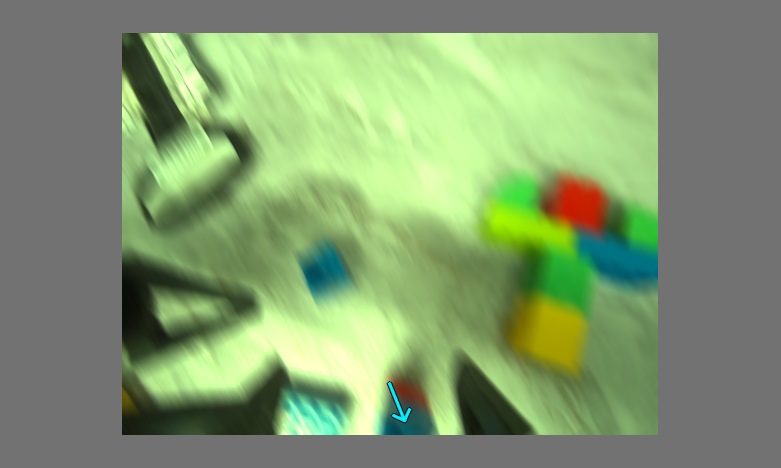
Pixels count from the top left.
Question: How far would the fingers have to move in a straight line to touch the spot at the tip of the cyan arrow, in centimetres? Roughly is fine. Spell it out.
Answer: Six centimetres

